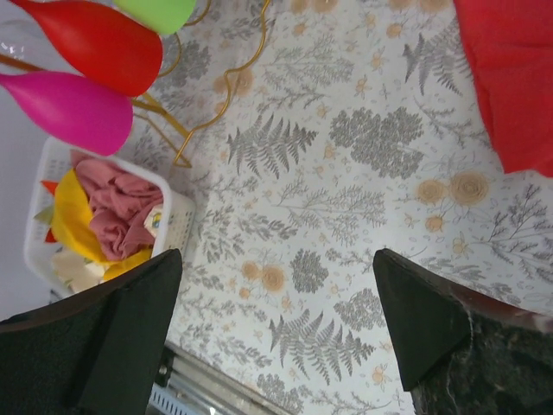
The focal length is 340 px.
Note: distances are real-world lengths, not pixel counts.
How far are the point at (125, 170) and the point at (456, 391) from each other?
Approximately 52.9 cm.
Compute the depth of the point at (125, 170) in camera coordinates.
Approximately 51.8 cm.
From where the camera stands, is the point at (456, 391) or the point at (400, 362) closer?
The point at (456, 391).
closest to cam between the point at (200, 124) and the point at (418, 294)?
The point at (418, 294).
I'm wondering how far the point at (400, 362) is from the point at (339, 124).
Approximately 38.8 cm.
depth from camera for the point at (145, 302)
Approximately 10.9 cm.
What's the camera's distance to the point at (339, 124)?
Approximately 46.4 cm.
Calculate the distance from the point at (200, 124) to the point at (145, 302).
Approximately 51.4 cm.
